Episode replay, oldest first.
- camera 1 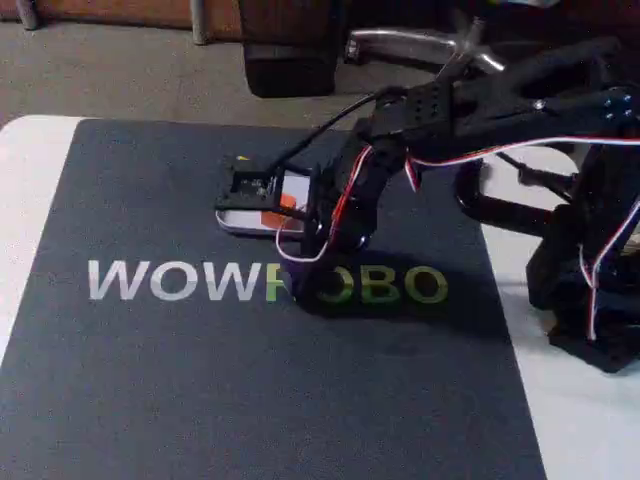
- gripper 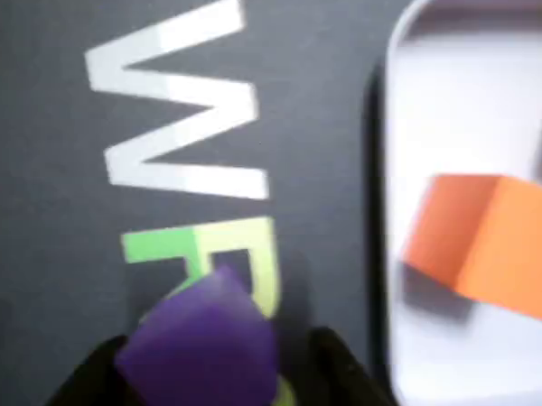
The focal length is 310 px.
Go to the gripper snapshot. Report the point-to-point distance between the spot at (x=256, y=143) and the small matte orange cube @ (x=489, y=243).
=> My estimate is 6.5 cm.
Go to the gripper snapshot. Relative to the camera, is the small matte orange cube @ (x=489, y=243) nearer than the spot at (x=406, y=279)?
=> yes
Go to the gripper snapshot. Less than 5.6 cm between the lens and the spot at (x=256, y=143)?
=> no
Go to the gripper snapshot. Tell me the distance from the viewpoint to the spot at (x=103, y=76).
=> The depth is 9.2 cm.
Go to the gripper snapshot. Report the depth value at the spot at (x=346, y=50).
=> That's 9.3 cm.
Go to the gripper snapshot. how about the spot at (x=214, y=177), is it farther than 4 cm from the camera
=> yes
